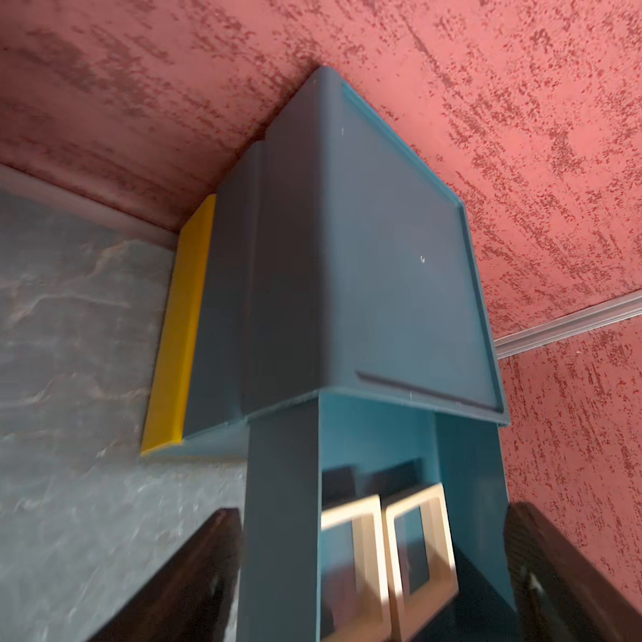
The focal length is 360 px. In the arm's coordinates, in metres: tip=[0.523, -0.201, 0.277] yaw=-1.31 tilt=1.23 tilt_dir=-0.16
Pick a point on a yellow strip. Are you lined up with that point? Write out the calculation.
Yellow strip: at (169, 393)
Going straight down, the gripper lands at: (83, 547)
Error right in the picture ≈ 0.007 m
Error up in the picture ≈ 0.090 m
Picture right, in the arm's axes = (cos(yaw), sin(yaw)) = (cos(-1.31), sin(-1.31)) = (0.258, -0.966)
Picture up, in the arm's axes = (-sin(yaw), cos(yaw)) = (0.966, 0.258)
Move = error right × picture right + error up × picture up = 0.007 × (0.258, -0.966) + 0.090 × (0.966, 0.258) = (0.089, 0.016) m
Target = tip + move = (0.523, -0.201) + (0.089, 0.016) = (0.612, -0.185) m
Distance to move = √(0.089² + 0.016²) = 0.090 m
Lined up (within 0.02 m)? 0.090 ≥ 0.02, so no
